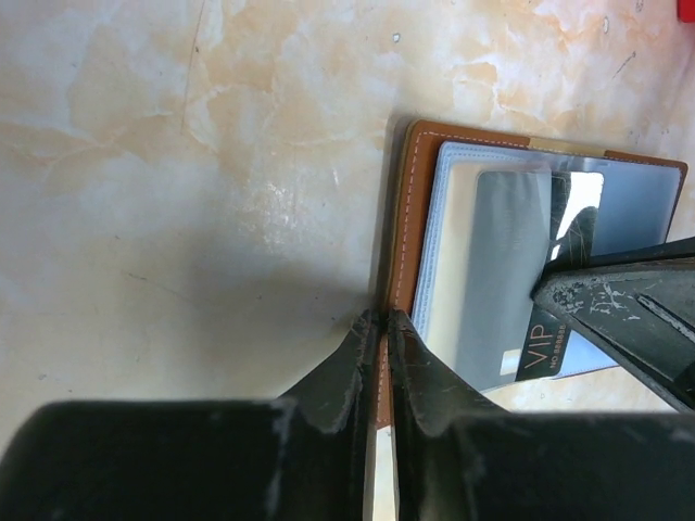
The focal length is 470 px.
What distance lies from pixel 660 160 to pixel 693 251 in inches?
2.54

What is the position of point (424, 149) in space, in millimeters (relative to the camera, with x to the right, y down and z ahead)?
(23, -33, 138)

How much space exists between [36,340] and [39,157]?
3.9cm

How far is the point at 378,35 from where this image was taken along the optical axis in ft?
0.42

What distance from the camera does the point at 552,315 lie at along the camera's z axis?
18.8 cm

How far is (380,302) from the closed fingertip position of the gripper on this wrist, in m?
0.007

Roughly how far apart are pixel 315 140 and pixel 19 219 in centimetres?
6.8

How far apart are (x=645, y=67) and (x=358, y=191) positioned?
15.5 centimetres

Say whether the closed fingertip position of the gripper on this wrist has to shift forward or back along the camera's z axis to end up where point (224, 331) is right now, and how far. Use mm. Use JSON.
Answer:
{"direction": "back", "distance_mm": 22}

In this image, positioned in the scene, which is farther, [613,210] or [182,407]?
[613,210]

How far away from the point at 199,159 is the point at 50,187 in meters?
0.03

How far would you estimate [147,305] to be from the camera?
0.12 meters

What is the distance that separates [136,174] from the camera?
107 mm

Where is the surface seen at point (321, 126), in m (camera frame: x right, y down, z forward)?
(-0.007, -0.036, 0.126)

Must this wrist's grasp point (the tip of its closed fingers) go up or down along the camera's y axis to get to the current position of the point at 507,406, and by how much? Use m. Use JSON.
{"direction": "down", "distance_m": 0.047}

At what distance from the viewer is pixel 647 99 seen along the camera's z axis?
0.665 feet

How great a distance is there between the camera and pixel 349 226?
139 mm

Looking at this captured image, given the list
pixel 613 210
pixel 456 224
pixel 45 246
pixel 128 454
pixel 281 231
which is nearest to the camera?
pixel 128 454

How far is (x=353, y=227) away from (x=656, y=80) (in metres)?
0.17

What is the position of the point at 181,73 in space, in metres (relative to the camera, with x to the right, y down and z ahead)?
(-0.036, -0.041, 0.106)

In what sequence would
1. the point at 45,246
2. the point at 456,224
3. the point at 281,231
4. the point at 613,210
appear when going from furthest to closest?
1. the point at 613,210
2. the point at 456,224
3. the point at 281,231
4. the point at 45,246

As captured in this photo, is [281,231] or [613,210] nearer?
[281,231]

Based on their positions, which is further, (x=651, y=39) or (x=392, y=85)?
(x=651, y=39)

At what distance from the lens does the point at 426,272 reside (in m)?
0.15

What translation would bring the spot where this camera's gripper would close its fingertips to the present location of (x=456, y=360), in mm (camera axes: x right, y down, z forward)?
(29, 18, 21)

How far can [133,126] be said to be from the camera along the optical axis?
0.341ft

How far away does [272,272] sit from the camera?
0.426ft
